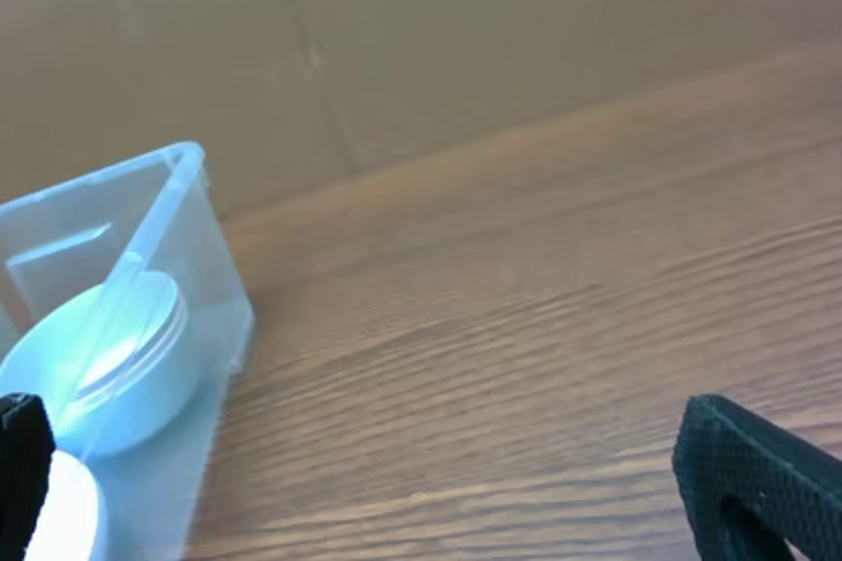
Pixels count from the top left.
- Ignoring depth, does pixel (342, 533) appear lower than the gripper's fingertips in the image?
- Yes.
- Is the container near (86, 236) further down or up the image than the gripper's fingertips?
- The container near (86, 236) is further up in the image.
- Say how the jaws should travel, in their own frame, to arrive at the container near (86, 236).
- Using the gripper's own axes, the move from the fingertips to the container near (86, 236) is 20.1 centimetres to the left, 16.2 centimetres down and 35.8 centimetres forward.
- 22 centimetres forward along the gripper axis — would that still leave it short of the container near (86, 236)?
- yes
